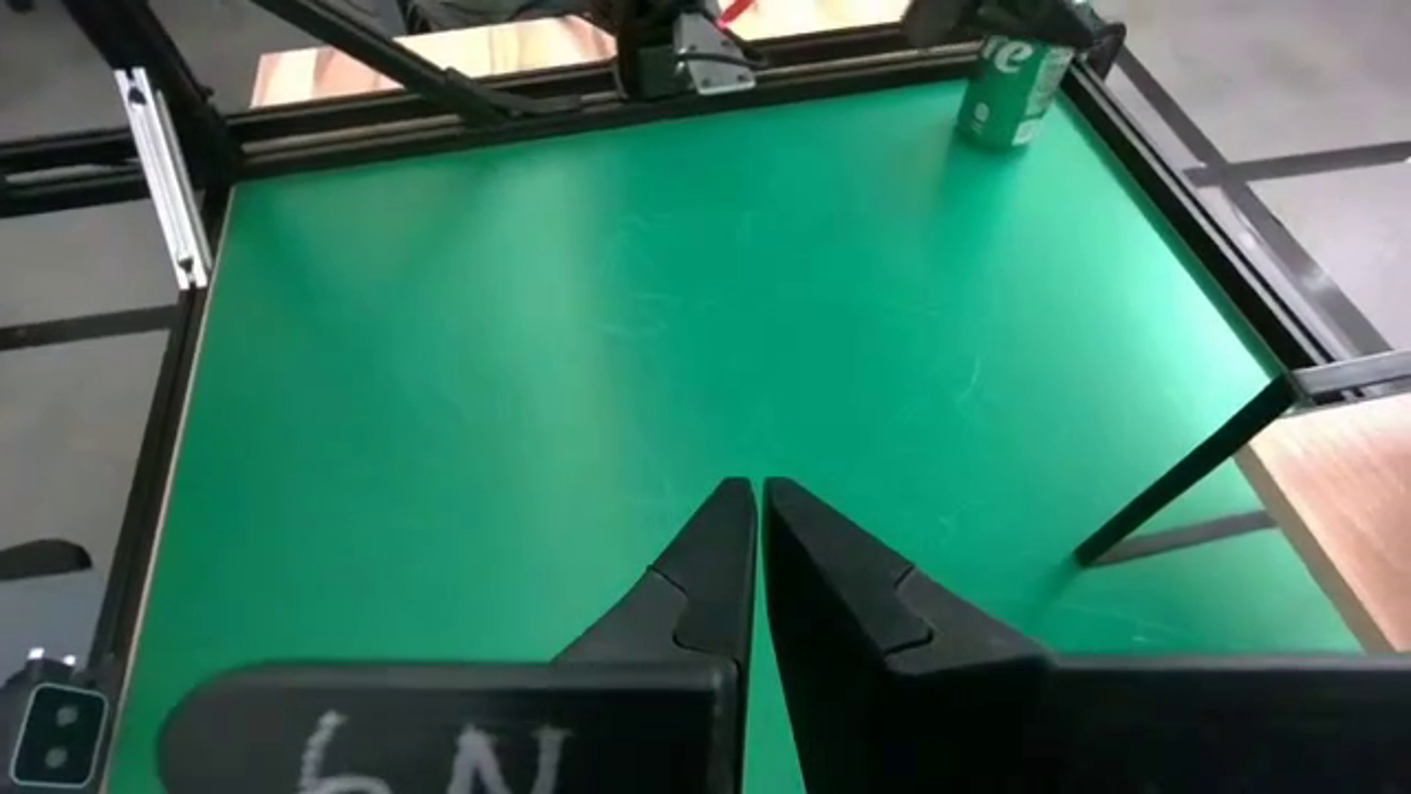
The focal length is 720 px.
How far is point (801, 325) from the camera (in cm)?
49.5
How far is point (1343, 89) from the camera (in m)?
1.95
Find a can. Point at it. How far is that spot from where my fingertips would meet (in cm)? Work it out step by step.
Where the fingertips would meet: pixel (770, 511), depth ≈ 10.9 cm
Can: pixel (1010, 91), depth ≈ 54.0 cm
Ahead = object depth − fingertip depth = 54.0 − 10.9 = 43.1 cm
Right of the fingertips ≈ 22.4 cm
Down from the fingertips ≈ -24.4 cm
Straight-line distance = √(ahead² + right² + down²) = √(43.1² + 22.4² + (-24.4)²) = 54.4 cm
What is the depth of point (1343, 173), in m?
1.77
